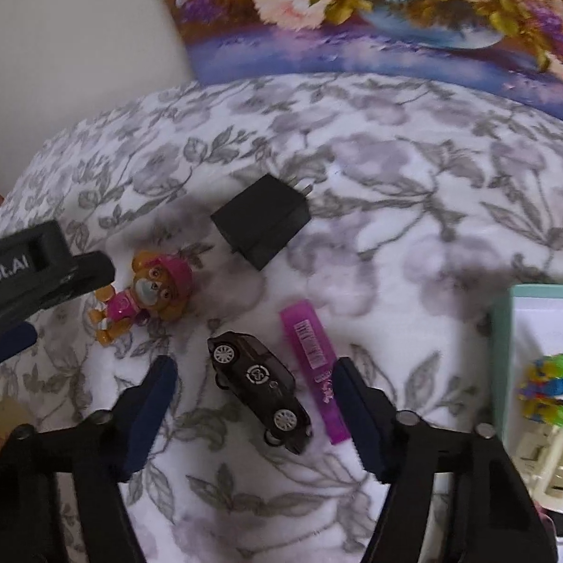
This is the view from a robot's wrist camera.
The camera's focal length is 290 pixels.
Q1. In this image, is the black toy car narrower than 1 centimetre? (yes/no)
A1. no

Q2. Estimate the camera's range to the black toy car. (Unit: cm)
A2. Looks like 12.6 centimetres.

